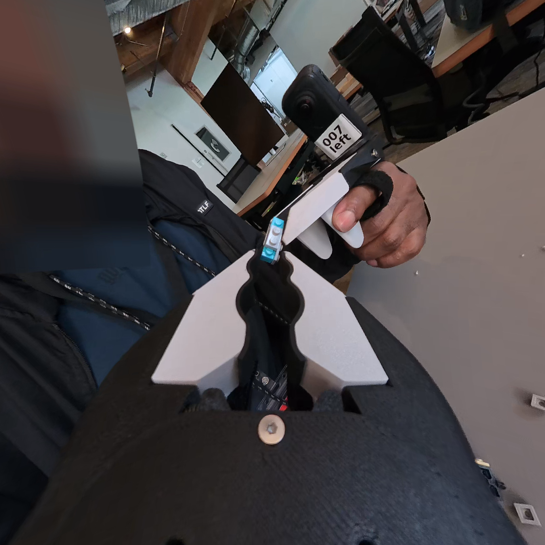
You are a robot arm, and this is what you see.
How much extra depth does the surface at 419,42 have over the surface at 234,253? (in m)
Answer: 3.15 m
Which is nearer in depth, the surface at 338,204 or the surface at 339,250?
Answer: the surface at 338,204
the surface at 402,121 or the surface at 259,105 nearer to camera
Answer: the surface at 402,121
